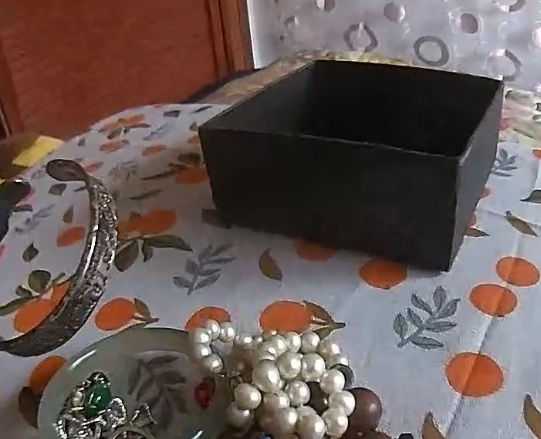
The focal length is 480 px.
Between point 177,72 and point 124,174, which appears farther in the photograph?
point 177,72

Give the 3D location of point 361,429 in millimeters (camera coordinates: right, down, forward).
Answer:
(25, 58, 122)

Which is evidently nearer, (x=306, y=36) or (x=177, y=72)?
(x=177, y=72)

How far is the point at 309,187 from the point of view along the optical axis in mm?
214

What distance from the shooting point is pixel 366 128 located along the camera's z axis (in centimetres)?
30.7

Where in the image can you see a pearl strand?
(287, 383)

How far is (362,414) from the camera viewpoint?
12.4 cm

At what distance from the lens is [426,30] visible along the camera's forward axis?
6.309 feet

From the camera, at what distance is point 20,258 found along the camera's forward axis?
275 mm

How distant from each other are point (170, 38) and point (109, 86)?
0.797ft

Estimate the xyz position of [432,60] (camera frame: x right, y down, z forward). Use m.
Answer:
(0.691, -0.747, 1.983)

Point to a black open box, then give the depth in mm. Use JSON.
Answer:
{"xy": [358, 159], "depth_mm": 192}

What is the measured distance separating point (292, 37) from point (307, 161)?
2.247 m

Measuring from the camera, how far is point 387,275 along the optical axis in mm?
205

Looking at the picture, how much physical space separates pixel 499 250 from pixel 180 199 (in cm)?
18.7

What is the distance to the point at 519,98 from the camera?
1128mm

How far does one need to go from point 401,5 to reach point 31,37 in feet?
5.248

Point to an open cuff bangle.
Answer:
(55,275)

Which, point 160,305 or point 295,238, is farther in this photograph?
point 295,238

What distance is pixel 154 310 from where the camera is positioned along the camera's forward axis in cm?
21.0
